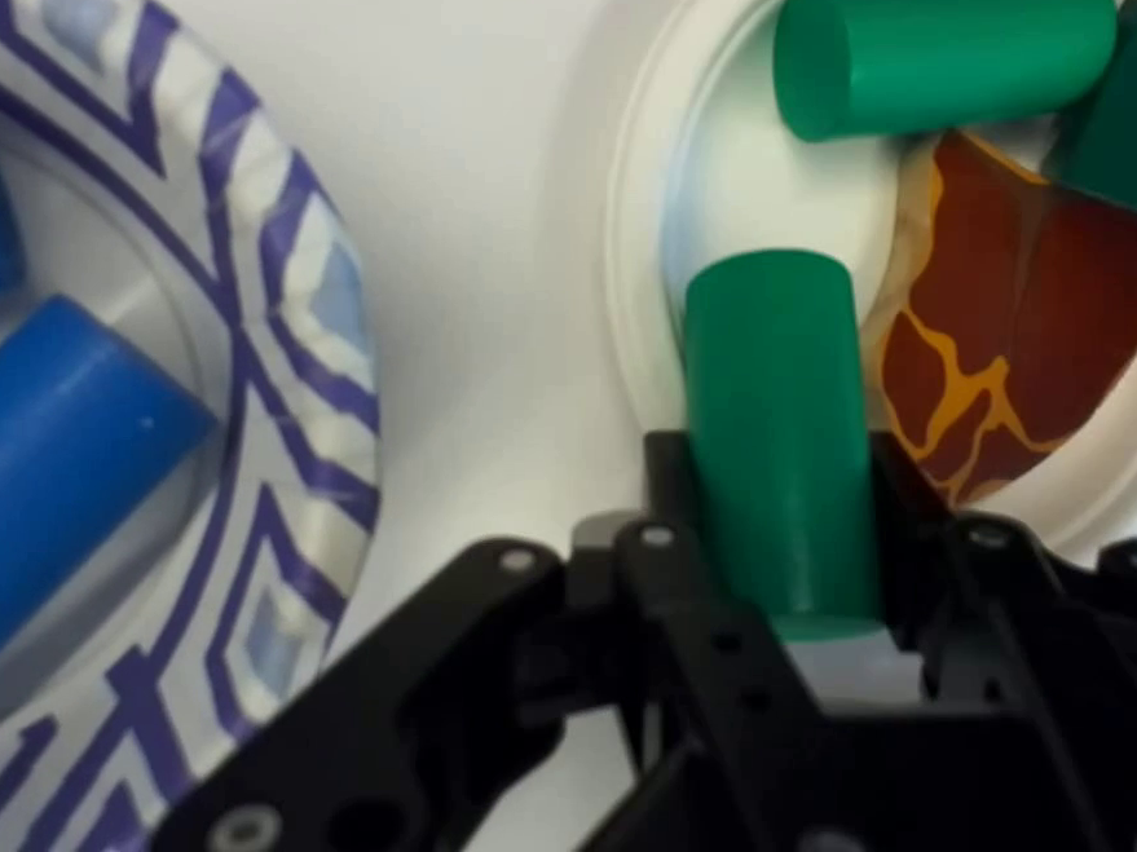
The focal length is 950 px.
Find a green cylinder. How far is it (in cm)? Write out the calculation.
Location: (939, 52)
Edges: (774, 65), (1114, 38)
Span in pixels = sqrt((1114 - 774)**2 + (65 - 38)**2) = 341 px
Real span ~ 6.6 cm
Distance = focal length * real span / span in pixels = 950 * 6.6 / 341 = 18.4 cm
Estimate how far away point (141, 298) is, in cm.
15.4
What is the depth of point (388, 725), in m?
0.09
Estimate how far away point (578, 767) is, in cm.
18.3
